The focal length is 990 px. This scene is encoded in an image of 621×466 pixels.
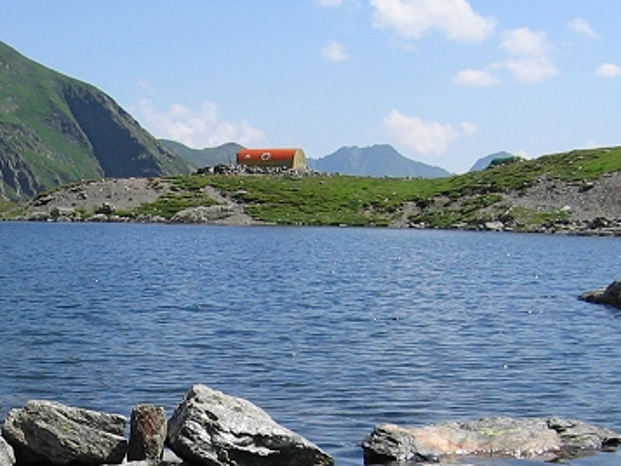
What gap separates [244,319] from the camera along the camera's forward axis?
145 ft

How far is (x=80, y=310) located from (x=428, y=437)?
25.6m

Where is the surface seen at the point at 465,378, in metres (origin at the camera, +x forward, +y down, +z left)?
(31.00, 4.34, -4.47)

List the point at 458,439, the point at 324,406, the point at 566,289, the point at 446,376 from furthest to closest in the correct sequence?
1. the point at 566,289
2. the point at 446,376
3. the point at 324,406
4. the point at 458,439

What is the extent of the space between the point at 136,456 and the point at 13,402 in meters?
7.11

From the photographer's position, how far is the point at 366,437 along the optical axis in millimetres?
21972

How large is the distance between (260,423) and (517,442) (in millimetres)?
7186

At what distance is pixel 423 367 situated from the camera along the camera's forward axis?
106 ft

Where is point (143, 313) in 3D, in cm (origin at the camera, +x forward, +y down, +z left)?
(4373, 362, 743)

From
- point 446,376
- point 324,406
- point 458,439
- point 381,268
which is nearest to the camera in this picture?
point 458,439

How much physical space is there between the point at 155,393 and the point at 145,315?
17.4 m

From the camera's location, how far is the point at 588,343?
132ft

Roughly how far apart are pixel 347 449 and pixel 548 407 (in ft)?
25.9

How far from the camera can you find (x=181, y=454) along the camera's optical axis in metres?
15.7

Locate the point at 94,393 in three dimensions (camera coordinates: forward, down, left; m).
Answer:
(25.51, 4.23, 5.63)

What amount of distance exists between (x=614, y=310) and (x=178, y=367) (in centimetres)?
2999

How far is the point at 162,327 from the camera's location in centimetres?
3949

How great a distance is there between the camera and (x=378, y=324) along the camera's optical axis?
4349cm

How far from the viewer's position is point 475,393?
93.6 ft

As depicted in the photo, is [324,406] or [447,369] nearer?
[324,406]

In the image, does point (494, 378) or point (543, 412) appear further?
point (494, 378)

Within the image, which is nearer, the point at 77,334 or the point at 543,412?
the point at 543,412

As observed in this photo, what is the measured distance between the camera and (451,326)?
44122mm
